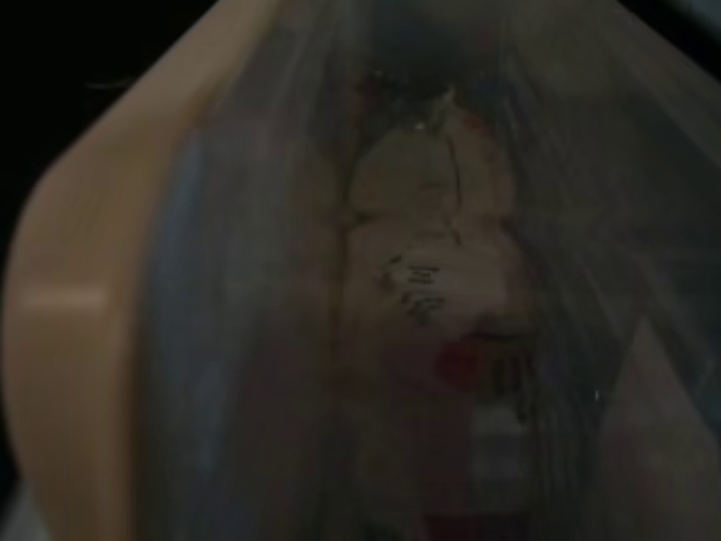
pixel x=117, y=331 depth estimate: 0.074 m
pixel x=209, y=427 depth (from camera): 0.100 m
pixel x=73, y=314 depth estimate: 0.075 m
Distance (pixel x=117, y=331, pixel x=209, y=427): 0.030 m
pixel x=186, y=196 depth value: 0.092 m
